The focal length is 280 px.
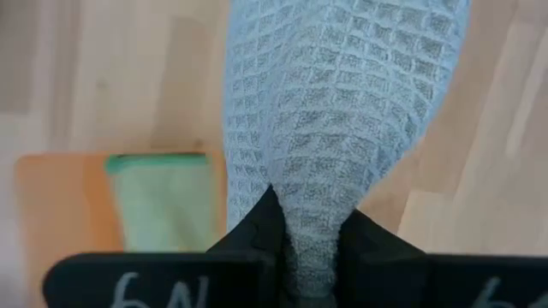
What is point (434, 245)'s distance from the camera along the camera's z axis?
0.953ft

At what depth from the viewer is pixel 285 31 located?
0.097m

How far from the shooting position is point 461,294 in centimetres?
3.6

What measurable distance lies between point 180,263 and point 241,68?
0.102m

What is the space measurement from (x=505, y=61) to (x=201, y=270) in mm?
345

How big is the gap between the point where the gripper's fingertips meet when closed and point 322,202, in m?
0.035

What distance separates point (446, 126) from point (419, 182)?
0.062 metres

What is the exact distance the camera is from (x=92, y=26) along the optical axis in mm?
284

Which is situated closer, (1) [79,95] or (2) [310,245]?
(2) [310,245]

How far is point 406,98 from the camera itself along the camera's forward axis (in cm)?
8.1

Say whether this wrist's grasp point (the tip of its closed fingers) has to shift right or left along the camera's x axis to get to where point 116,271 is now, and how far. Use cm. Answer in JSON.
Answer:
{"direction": "left", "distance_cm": 3.0}

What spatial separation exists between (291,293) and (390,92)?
0.062 m

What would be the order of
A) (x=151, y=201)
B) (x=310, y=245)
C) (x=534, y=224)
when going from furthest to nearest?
(x=534, y=224) > (x=151, y=201) > (x=310, y=245)

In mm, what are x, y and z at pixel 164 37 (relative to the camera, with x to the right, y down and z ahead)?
(-110, -119, 281)

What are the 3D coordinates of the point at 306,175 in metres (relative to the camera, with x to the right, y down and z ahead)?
(0.009, 0.006, 0.077)

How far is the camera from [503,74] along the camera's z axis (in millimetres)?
268

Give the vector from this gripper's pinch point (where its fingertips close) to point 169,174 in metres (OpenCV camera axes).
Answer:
(-0.102, -0.001, 0.137)

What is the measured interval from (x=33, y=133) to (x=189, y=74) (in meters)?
0.186

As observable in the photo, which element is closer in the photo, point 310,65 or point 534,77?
point 310,65

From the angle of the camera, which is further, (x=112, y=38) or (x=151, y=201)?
(x=112, y=38)

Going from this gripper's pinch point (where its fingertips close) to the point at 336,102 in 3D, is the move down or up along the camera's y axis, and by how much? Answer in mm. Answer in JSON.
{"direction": "up", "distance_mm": 33}

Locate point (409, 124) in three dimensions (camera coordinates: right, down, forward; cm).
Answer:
(4.0, -0.9, 8.2)

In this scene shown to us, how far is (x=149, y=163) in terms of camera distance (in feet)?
0.808

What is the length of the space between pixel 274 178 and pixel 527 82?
318 mm

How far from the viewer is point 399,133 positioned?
0.264 ft

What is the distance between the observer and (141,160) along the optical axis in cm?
24.9

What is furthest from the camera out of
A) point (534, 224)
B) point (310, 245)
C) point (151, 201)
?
point (534, 224)
